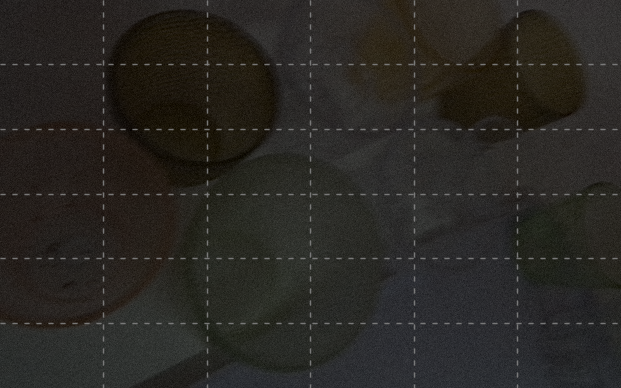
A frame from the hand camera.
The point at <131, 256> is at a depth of 27.0 cm.
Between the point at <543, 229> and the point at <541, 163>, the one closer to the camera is the point at <543, 229>.
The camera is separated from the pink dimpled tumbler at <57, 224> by 27.0 cm.
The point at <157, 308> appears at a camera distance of 28.2 cm.
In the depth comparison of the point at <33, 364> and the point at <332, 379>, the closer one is the point at <33, 364>.
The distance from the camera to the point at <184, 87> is 29.0 cm.
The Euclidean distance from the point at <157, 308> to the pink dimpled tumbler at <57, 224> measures 6.3 cm.
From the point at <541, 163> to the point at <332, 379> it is 26.8 cm.
